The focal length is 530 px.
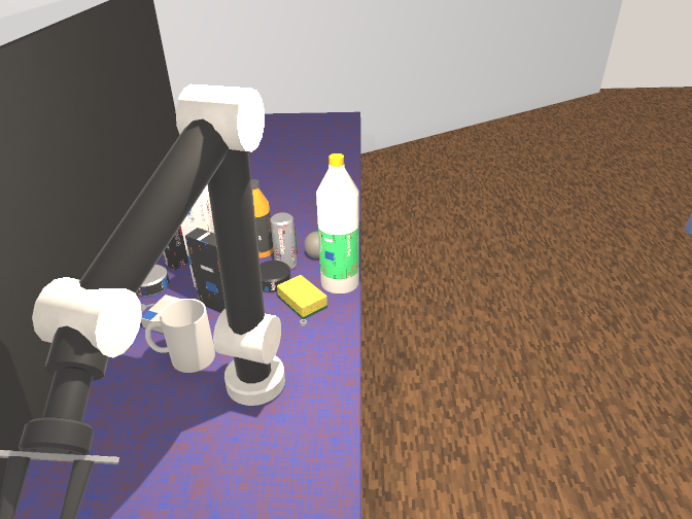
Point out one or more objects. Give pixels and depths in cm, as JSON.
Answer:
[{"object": "sponge", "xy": [302, 297], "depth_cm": 112.9}, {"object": "can", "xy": [274, 274], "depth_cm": 119.7}, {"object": "bottle", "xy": [338, 229], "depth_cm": 109.7}, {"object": "mug", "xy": [186, 340], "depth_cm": 95.4}]

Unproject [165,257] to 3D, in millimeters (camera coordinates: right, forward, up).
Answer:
(-441, 1280, 3)

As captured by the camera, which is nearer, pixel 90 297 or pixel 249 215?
pixel 90 297

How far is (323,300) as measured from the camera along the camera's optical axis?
3.717 feet

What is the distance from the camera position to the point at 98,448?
861 mm

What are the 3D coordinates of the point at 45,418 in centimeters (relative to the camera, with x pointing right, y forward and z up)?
(-30.8, 53.4, -16.4)

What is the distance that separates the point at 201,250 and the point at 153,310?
177 mm

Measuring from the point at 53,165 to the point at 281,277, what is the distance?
2.204 feet

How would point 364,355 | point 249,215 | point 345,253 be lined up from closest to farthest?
point 249,215 → point 345,253 → point 364,355

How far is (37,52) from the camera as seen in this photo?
125.3 centimetres

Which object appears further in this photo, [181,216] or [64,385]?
[181,216]

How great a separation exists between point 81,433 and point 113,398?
17.17 inches

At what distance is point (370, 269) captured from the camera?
2888 millimetres

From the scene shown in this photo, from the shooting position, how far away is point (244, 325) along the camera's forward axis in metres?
0.86

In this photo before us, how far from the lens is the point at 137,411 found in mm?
923

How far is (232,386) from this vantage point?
923mm

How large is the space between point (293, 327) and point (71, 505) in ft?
2.00

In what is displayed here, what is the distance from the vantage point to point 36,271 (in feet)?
4.10
